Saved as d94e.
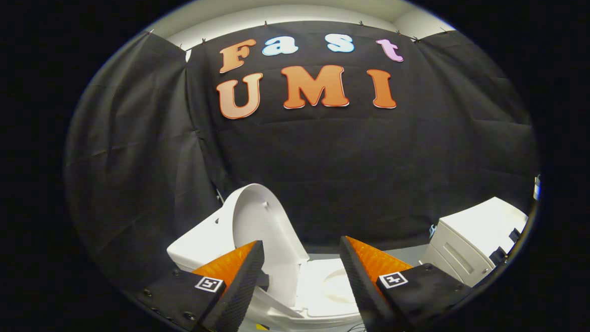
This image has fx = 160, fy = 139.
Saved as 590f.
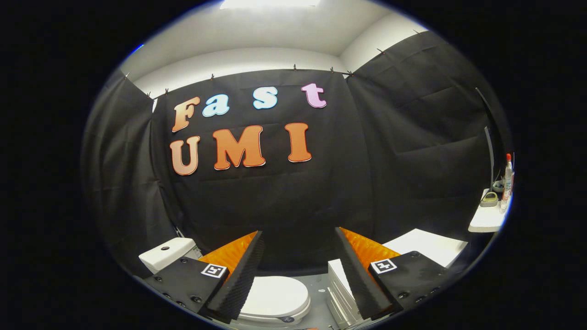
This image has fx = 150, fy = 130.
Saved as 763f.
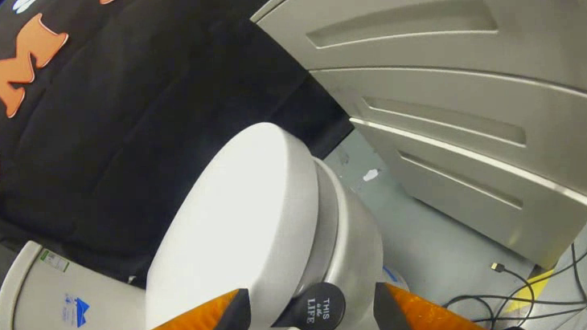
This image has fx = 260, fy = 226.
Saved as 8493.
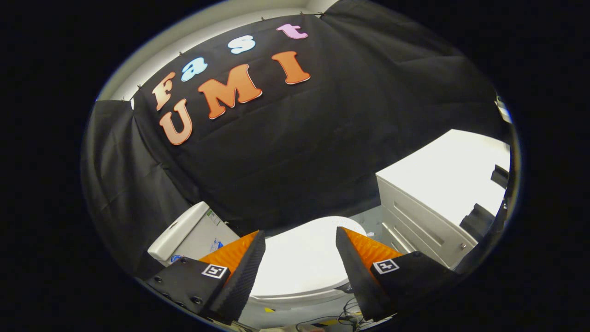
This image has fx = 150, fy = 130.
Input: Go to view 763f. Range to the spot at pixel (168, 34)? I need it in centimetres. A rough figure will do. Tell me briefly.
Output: It's 50 cm away.
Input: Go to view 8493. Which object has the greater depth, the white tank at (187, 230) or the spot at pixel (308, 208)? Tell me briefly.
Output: The spot at pixel (308, 208) is further away.
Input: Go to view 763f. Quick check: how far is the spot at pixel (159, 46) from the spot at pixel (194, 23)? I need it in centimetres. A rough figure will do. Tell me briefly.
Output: It's about 10 cm.
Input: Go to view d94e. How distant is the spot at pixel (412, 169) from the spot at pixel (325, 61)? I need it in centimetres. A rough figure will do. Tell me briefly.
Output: Close to 103 cm.
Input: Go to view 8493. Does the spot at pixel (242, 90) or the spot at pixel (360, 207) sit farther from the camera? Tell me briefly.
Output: That's the spot at pixel (360, 207).
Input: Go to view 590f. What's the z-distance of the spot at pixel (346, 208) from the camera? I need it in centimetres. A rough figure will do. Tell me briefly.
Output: About 110 cm.
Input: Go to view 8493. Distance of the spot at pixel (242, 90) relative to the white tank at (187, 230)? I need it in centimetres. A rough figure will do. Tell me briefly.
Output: 94 cm or so.
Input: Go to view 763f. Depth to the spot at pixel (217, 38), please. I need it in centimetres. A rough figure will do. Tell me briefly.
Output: Around 56 cm.
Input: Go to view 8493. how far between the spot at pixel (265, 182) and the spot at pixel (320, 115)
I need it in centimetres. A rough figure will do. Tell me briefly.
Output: Close to 64 cm.
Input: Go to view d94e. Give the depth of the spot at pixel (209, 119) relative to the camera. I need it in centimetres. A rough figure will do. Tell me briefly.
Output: Its depth is about 105 cm.
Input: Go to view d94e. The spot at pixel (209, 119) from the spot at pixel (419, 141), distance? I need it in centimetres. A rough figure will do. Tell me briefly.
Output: About 150 cm, straight-line.
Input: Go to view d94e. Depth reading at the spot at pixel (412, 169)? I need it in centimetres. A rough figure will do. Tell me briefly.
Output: I'd say 90 cm.
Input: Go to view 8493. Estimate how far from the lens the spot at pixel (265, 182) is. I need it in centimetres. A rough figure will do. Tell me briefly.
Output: Maybe 104 cm.
